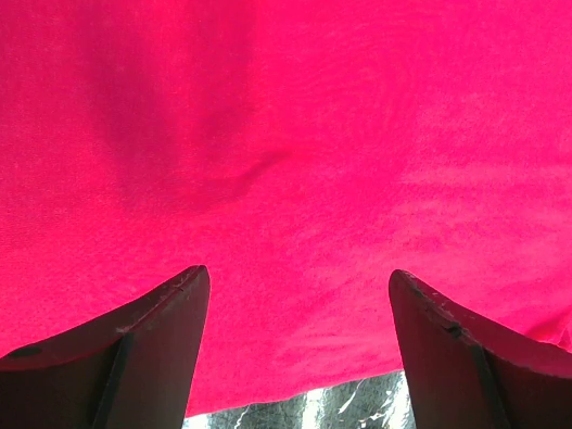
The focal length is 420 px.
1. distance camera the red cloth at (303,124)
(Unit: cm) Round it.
18 centimeters
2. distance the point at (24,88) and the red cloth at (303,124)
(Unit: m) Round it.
0.10 meters
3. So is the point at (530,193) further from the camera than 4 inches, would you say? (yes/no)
Yes
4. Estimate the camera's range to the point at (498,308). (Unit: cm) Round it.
28 centimeters
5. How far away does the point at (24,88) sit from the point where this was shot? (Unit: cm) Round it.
14 centimeters
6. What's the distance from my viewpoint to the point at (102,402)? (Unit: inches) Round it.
3 inches
